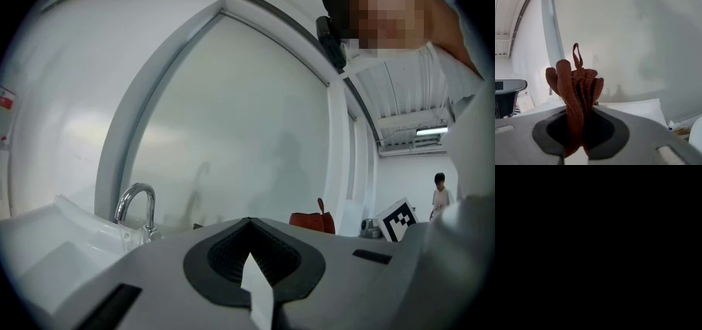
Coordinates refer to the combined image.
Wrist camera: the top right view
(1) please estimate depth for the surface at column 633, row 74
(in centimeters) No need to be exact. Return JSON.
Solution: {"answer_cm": 51}
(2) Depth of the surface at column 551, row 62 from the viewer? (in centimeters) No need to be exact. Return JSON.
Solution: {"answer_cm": 62}
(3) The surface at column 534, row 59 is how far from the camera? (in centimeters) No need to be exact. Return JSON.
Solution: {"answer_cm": 72}
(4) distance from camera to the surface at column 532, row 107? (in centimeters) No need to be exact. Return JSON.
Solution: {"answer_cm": 105}
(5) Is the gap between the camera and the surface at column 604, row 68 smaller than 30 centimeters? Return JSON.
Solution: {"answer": false}
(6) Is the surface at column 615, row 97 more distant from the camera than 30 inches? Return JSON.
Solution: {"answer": false}
